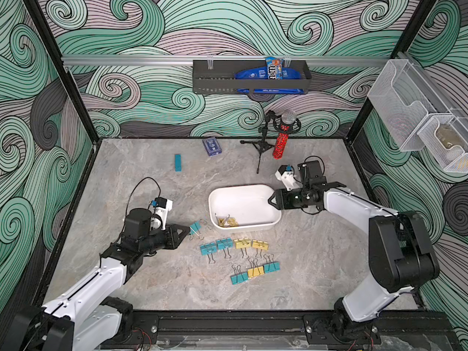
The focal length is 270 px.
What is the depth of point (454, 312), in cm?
74.8
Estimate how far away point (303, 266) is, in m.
0.870
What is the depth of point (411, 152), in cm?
91.4
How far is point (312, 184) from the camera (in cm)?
75.6
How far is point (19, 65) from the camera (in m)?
0.795
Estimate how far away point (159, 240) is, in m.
0.737
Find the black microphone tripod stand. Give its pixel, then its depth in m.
(267, 126), 1.047 m
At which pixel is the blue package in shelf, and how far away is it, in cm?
(261, 72), 93.8 cm
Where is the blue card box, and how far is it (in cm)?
(213, 147), 118.0 cm
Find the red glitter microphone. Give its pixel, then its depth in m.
(289, 116), 0.920 m
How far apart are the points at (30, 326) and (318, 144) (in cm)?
115.4
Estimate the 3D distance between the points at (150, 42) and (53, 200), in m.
0.662
